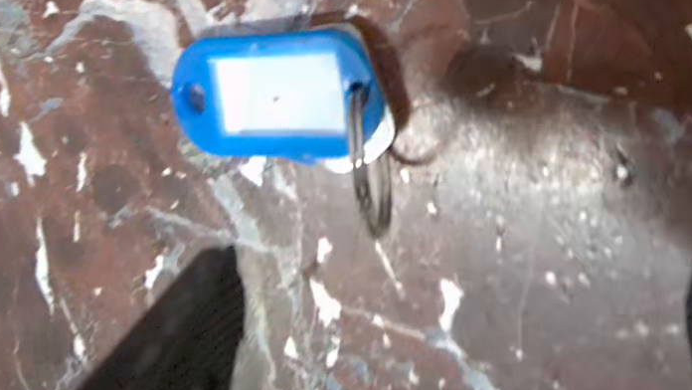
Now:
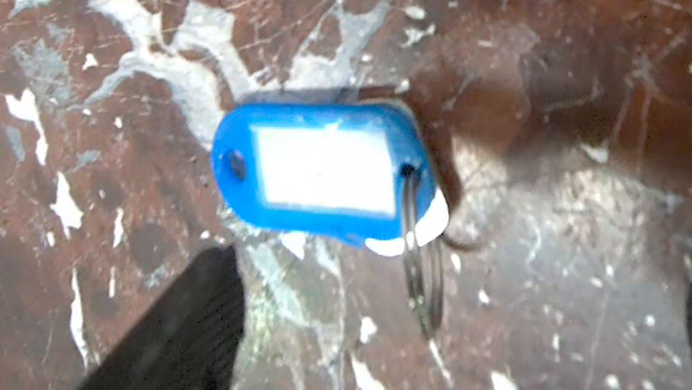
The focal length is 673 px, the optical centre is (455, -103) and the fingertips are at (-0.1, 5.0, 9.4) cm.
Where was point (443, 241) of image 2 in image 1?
[391, 156]
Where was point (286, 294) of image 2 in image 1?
[246, 223]
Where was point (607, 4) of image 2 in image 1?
out of view
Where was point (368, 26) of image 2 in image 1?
out of view
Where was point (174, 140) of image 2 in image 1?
[135, 81]
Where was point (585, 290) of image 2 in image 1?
[523, 193]
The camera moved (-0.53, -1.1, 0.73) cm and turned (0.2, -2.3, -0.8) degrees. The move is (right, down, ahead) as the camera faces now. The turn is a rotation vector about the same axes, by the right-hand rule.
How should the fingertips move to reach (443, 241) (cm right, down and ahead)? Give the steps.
Same point in image 1: (391, 156)
Lens distortion: small
With the camera's turn undone = (391, 156) rotated by (-0.2, 2.3, 0.8) degrees = (414, 157)
Shift in y = 157 - 241 = -84 px
Pixels from centre = 157 - (-103) = 260 px
Depth = (focal length · move down - pixels from centre · move ahead) / shift = (673 · (-1.1) - 260 · 0.73) / (-84) = (-740.3 - 189.8) / (-84) = -930.1 / (-84) = 11.1 cm
Right of the camera ≈ -0.2 cm
Down from the camera ≈ 5.3 cm
From the fingertips = (right, down, depth) - fingertips = (-0.2, 5.3, 11.1) - (-0.1, 5.0, 9.4) = (-0.1, 0.3, 1.7) cm
Between the fingers? maybe
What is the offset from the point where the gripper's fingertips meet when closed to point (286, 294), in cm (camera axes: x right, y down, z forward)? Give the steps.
Same point in image 1: (246, 223)
Lens distortion: small
With the camera's turn undone = (246, 223) rotated by (-0.2, 2.3, 0.8) degrees = (270, 219)
Shift in y = 219 - 294 = -75 px
Pixels from centre = 219 - (-103) = 322 px
Depth = (focal length · move down - pixels from centre · move ahead) / shift = (673 · (-1.1) - 322 · 0.73) / (-75) = (-740.3 - 235.06) / (-75) = -975.36 / (-75) = 13.0 cm
Right of the camera ≈ -3.3 cm
Down from the camera ≈ 7.2 cm
From the fingertips = (right, down, depth) - fingertips = (-3.3, 7.2, 13.0) - (-0.1, 5.0, 9.4) = (-3.2, 2.2, 3.6) cm
Between the fingers? no
